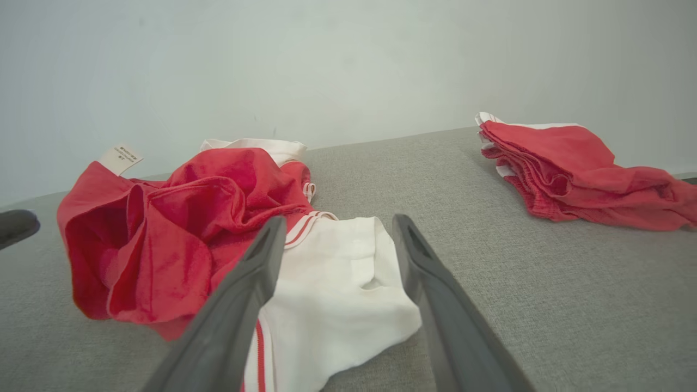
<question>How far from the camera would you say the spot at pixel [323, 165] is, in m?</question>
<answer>0.372 m</answer>
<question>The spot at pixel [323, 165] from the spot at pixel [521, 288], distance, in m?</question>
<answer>0.274 m</answer>
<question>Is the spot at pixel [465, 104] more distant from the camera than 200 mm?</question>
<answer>yes</answer>
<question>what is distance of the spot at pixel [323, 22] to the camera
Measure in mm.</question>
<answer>496 mm</answer>
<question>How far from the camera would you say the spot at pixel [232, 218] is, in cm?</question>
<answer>19.7 cm</answer>
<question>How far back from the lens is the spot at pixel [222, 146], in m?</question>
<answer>0.299 m</answer>
